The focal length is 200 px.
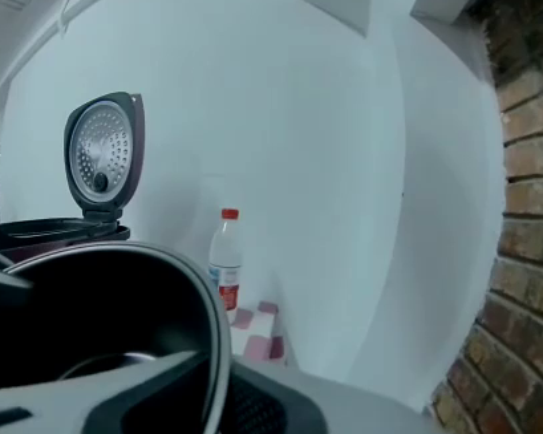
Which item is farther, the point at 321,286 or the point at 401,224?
the point at 321,286

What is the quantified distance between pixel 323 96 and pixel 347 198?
0.243 metres

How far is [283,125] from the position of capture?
47.9 cm

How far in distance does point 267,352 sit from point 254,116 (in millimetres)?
525

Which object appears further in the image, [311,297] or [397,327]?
[311,297]

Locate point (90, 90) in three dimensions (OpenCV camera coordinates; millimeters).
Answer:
(-658, -555, 549)

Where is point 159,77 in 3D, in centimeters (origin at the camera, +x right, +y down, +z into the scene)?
(-30.8, -45.1, 51.4)

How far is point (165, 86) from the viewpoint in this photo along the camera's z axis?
0.513 metres

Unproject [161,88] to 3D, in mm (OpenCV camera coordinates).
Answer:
(-303, -409, 514)

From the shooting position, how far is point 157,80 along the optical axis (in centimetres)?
51.5

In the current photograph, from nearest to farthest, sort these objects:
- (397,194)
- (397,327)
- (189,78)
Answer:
(397,327)
(397,194)
(189,78)

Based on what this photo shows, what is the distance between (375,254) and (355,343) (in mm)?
229

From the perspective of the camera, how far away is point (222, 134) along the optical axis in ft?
1.631

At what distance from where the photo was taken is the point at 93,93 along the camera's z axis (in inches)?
21.54

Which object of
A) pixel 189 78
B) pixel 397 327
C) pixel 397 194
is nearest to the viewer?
pixel 397 327

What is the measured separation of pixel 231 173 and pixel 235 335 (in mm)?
371

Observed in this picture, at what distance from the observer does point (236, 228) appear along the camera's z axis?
1.179 ft

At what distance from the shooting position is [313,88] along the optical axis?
1.538 ft

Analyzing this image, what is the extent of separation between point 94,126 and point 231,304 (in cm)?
50.2

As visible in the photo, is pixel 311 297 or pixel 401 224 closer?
pixel 401 224

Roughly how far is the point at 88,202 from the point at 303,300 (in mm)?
578

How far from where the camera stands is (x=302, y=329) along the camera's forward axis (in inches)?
18.57

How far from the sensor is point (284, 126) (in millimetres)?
479
